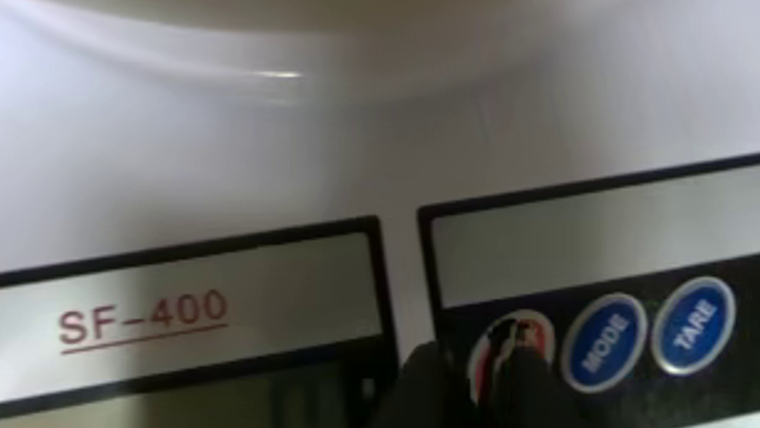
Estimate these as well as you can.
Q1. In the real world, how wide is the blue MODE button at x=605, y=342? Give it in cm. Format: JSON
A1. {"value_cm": 1}

